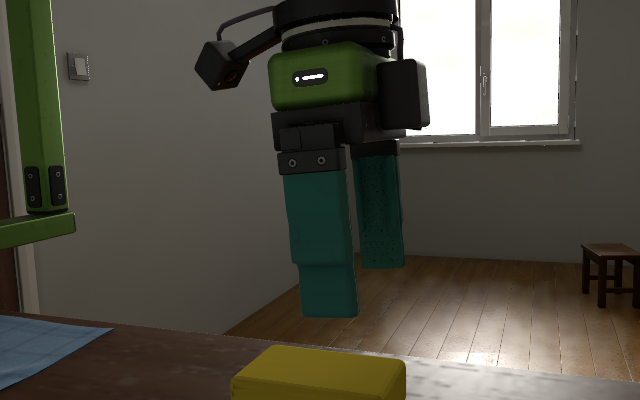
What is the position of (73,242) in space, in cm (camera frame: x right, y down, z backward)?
(-80.5, 13.9, -187.8)

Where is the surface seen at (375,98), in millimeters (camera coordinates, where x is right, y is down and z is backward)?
(29, -53, -302)

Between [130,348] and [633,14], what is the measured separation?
156.20 inches

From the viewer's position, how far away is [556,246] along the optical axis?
3919 millimetres

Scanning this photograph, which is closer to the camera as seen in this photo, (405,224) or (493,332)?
(493,332)

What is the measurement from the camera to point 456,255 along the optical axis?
13.688ft

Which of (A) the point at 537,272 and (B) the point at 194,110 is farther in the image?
(A) the point at 537,272

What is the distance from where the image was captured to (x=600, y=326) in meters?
2.698

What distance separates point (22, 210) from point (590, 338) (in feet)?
7.622

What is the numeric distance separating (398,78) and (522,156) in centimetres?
387.0

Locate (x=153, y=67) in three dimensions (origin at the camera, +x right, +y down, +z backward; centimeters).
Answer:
(-65.1, -51.8, -224.9)

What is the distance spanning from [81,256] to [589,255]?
254.7cm

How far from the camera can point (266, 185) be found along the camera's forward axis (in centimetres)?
318.5

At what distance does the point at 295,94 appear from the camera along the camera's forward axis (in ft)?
0.940

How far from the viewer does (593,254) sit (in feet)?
9.830

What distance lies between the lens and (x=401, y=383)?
0.346m

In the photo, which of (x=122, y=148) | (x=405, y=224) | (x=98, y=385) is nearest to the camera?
(x=98, y=385)

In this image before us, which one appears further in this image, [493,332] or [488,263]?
[488,263]

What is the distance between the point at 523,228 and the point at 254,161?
202.8 centimetres

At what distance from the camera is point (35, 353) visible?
0.461 m

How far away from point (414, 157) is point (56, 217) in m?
3.717

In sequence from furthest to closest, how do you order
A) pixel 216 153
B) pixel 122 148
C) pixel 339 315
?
pixel 216 153, pixel 122 148, pixel 339 315

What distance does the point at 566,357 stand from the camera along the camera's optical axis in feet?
7.750
